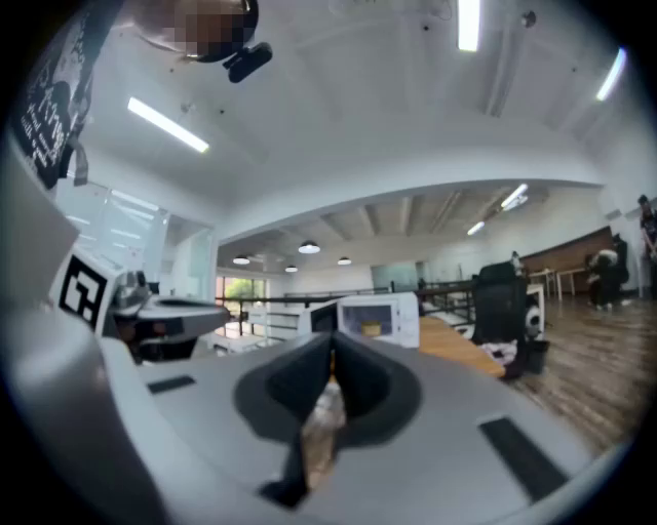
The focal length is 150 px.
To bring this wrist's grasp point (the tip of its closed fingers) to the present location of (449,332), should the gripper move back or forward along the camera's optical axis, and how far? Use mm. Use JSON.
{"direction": "forward", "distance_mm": 627}

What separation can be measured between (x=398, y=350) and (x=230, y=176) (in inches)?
155.79

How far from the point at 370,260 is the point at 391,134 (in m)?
4.37

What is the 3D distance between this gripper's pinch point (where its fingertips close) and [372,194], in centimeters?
190.4

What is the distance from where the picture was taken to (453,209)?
12.491 feet

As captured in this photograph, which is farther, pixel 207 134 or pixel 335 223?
pixel 335 223

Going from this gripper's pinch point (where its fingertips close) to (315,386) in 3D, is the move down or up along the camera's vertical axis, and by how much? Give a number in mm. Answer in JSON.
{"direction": "down", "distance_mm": 30}

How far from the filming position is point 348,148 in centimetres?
200.4

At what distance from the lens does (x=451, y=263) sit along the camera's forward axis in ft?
14.87

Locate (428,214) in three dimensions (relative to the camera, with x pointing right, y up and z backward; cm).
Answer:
(306.7, 136.7, -437.0)

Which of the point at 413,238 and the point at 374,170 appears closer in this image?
the point at 374,170

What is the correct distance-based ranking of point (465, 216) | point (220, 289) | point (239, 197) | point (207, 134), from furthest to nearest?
1. point (220, 289)
2. point (465, 216)
3. point (239, 197)
4. point (207, 134)

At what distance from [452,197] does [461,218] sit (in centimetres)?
136.7

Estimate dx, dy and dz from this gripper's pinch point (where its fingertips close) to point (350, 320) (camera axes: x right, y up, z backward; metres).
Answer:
(0.114, -0.310, -0.748)

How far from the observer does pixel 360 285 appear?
5.56 m

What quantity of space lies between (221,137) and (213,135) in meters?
0.15

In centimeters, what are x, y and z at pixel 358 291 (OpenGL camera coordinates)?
(97.5, -124.5, -552.8)

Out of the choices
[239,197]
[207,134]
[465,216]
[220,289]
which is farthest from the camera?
[220,289]

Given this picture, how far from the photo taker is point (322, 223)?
15.674ft

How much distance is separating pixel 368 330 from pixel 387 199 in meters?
1.63

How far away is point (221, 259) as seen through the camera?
4.91m

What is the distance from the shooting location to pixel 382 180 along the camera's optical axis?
173.6 cm

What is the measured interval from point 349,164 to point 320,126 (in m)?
1.12

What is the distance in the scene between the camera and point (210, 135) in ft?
5.92

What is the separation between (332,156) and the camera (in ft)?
6.85

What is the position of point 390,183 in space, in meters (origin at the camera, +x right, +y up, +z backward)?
(0.704, 0.901, -1.695)

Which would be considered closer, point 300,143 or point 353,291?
point 300,143
